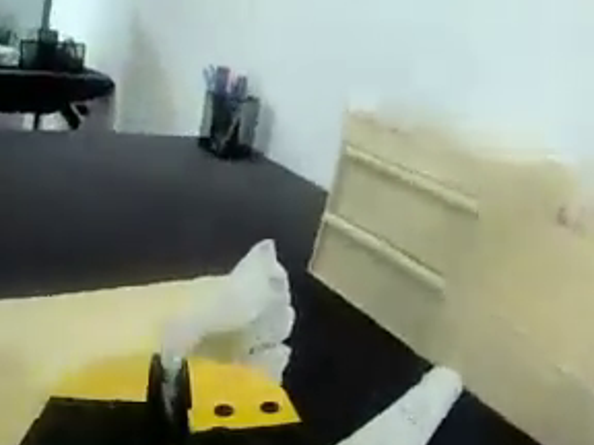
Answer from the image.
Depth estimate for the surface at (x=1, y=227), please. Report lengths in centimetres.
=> 30.8
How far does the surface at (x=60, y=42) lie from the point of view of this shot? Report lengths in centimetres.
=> 117.5
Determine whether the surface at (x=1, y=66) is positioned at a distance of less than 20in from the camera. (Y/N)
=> N
